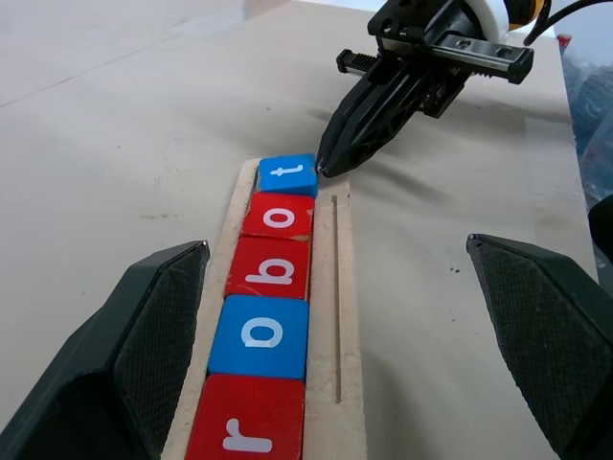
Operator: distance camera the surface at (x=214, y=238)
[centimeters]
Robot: 17.9 centimeters
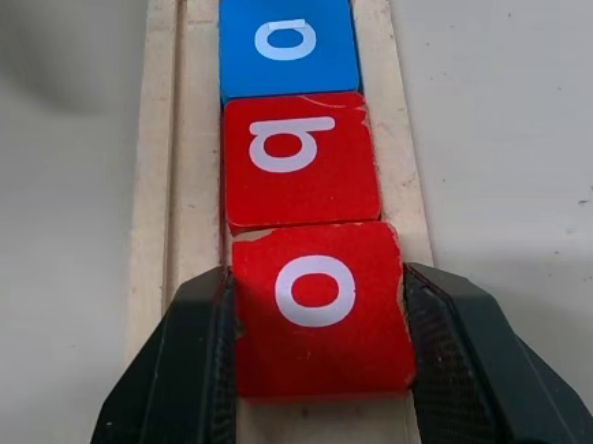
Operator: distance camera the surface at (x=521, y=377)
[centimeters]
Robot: 6.6 centimeters
